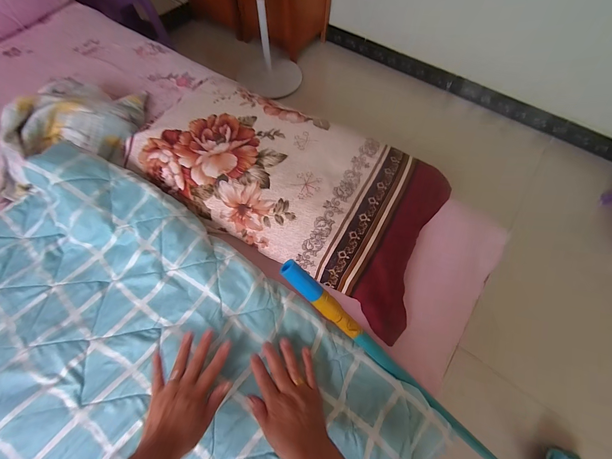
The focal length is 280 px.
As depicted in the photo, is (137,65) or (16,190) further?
(137,65)

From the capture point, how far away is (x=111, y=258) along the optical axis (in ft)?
1.729

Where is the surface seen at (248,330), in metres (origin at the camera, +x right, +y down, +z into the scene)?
(-0.097, 0.169, 0.464)

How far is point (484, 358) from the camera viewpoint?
1.221 meters

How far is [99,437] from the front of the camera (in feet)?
1.321

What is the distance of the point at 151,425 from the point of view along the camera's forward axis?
359 mm

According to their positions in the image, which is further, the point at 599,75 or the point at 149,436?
the point at 599,75

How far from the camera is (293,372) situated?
1.340 ft

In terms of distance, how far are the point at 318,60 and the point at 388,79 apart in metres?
0.444

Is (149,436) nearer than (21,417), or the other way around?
(149,436)

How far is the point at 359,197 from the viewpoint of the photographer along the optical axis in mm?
518

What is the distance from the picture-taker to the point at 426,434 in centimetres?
42.9

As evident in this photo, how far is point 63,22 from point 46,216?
31.41 inches

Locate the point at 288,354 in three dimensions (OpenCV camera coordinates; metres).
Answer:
(-0.028, 0.193, 0.424)

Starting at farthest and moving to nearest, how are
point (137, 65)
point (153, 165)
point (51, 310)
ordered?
1. point (137, 65)
2. point (153, 165)
3. point (51, 310)

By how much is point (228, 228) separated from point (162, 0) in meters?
1.846

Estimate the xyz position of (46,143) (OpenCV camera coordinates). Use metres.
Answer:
(-0.559, -0.186, 0.593)

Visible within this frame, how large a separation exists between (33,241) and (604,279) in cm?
203.2

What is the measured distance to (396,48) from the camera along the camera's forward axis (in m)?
1.615

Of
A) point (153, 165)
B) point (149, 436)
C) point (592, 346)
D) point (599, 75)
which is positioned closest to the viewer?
point (149, 436)

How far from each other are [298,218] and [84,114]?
0.545m

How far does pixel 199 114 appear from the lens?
0.609 m

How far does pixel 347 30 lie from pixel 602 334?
2.003 m
